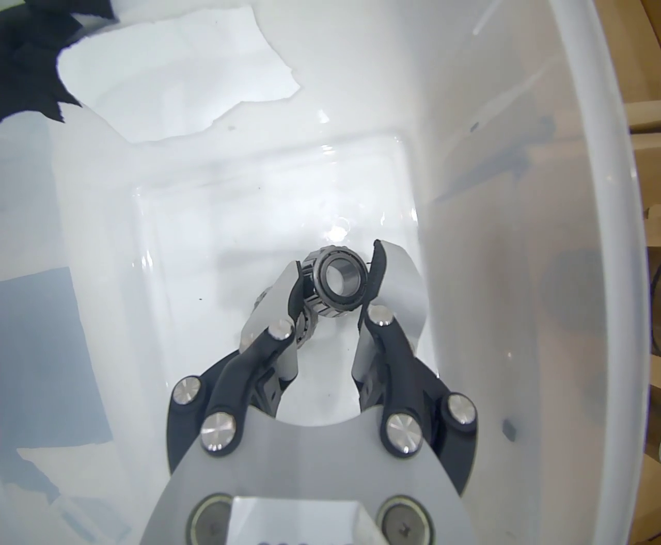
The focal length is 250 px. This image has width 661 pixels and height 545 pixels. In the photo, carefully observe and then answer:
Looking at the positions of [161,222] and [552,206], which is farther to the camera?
[161,222]

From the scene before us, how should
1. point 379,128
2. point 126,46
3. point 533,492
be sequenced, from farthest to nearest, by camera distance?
point 379,128
point 533,492
point 126,46

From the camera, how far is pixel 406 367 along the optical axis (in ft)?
0.23

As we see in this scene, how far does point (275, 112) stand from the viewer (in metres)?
0.11

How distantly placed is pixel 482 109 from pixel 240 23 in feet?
0.27

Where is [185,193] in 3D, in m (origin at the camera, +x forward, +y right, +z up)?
(0.146, -0.083, 0.041)

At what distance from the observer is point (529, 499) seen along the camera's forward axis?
0.09 m

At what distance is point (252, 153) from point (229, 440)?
0.455ft

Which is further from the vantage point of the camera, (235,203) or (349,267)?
(235,203)

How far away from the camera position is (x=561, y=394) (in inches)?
2.74

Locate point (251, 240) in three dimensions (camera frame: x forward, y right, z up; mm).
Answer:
(147, -43, 13)

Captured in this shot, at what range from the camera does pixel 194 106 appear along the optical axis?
9.5 cm

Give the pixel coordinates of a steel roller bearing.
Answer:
(337,282)

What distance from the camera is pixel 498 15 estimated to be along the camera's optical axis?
0.209 ft

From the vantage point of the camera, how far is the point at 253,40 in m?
0.07

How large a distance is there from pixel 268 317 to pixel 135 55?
92mm

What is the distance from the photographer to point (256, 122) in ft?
0.38

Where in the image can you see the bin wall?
(594, 205)

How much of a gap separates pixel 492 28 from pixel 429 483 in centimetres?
12.3
